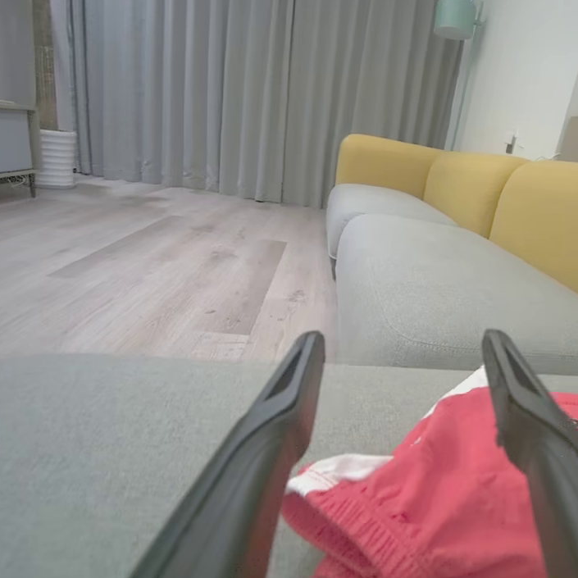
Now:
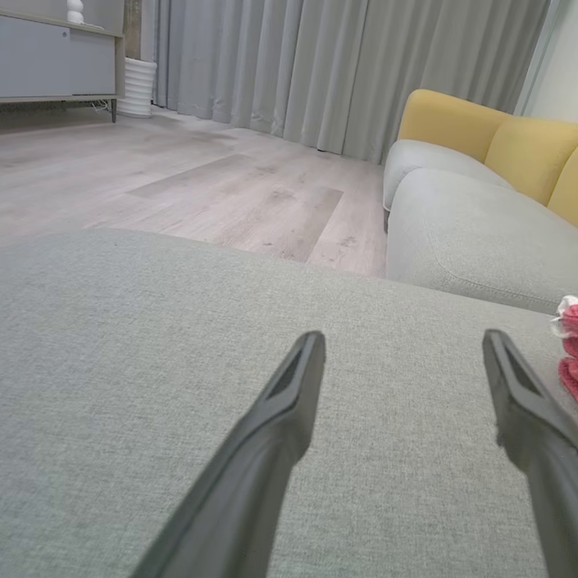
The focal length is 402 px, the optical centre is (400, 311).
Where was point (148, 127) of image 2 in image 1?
[72, 198]
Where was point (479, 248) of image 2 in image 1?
[429, 303]
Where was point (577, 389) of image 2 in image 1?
hidden
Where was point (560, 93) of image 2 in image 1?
[485, 126]
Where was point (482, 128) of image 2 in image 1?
[416, 165]
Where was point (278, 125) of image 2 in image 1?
[212, 180]
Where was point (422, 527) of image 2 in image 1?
out of view
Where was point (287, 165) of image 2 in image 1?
[225, 221]
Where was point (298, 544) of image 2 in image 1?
out of view
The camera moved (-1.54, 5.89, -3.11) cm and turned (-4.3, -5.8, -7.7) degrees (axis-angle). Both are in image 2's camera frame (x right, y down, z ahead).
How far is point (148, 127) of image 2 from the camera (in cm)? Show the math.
In image 1: (72, 198)
Lens distortion: too large to triangulate
Depth by eye ≈ 248.6 cm
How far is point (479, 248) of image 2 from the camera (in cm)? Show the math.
In image 1: (429, 303)
Lens distortion: small
Without the rotation = (429, 303) rotated by (4.3, 5.8, 7.7) degrees = (473, 279)
Shift in y = 279 − 248 = 31 px
Pixels from centre = 279 − 311 = -32 px
Depth = (focal length × move down − pixels from centre × move ahead) ÷ shift = (402 × 5.89 − (-32) × (-3.11)) ÷ 31 = (2367.78 − 99.52) ÷ 31 = 2268.26 ÷ 31 = 73.2 cm
